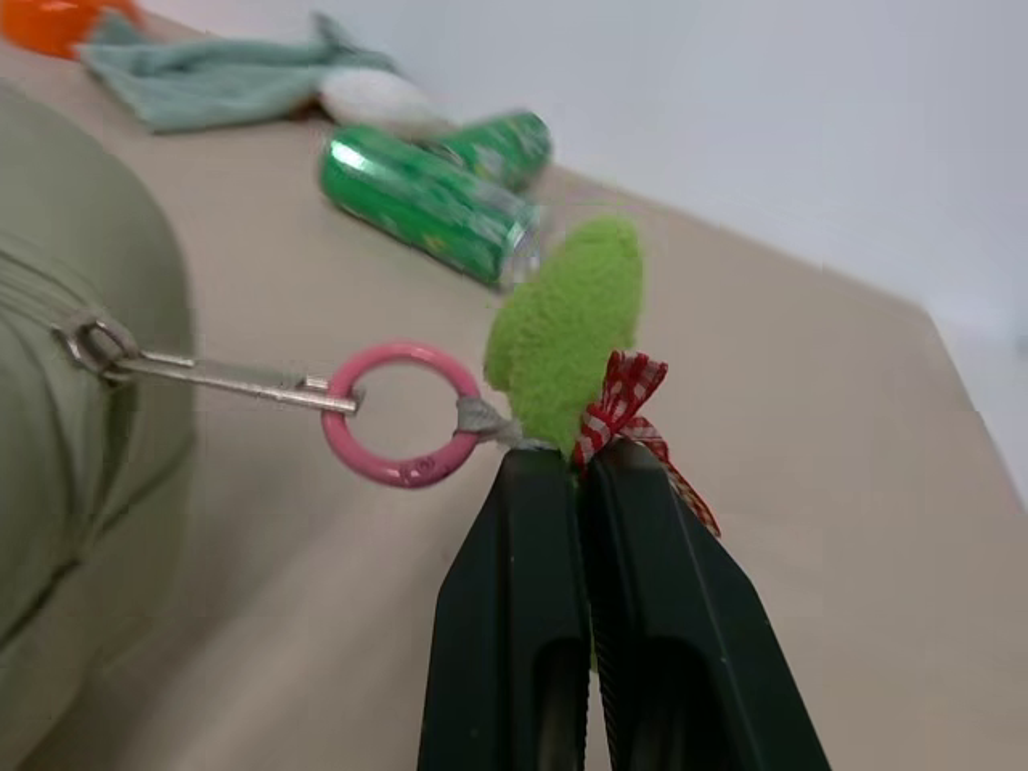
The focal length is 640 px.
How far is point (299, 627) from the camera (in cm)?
19.6
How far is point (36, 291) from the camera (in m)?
0.105
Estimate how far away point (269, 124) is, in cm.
50.4
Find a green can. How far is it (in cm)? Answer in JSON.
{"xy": [429, 204], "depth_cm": 38.3}
